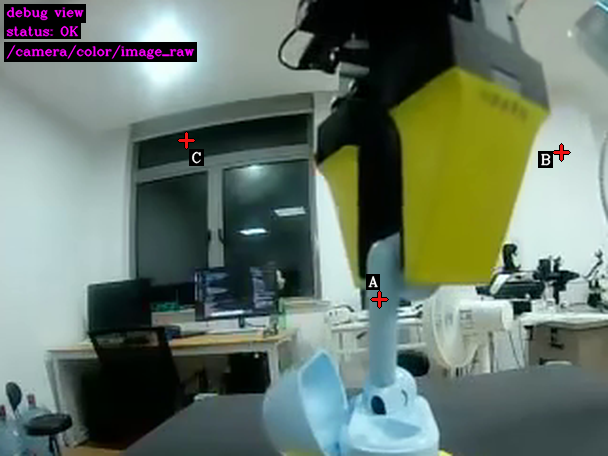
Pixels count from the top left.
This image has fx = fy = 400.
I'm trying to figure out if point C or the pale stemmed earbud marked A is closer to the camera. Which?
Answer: The pale stemmed earbud marked A, it seems.
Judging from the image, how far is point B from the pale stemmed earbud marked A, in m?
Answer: approx 3.10 m
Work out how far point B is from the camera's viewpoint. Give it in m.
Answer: Approximately 2.49 m.
